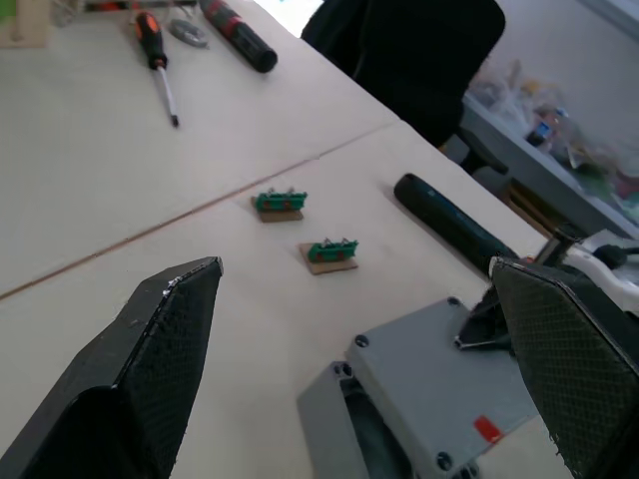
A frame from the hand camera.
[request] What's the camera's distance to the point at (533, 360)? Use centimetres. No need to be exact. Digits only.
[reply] 8
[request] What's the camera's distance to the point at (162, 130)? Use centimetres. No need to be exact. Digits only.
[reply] 35
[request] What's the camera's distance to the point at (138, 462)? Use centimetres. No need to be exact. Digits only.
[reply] 6
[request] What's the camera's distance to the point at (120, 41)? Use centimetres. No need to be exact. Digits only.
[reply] 42
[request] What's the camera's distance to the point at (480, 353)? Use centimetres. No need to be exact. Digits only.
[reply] 21
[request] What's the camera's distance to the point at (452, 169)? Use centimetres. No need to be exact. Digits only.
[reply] 65
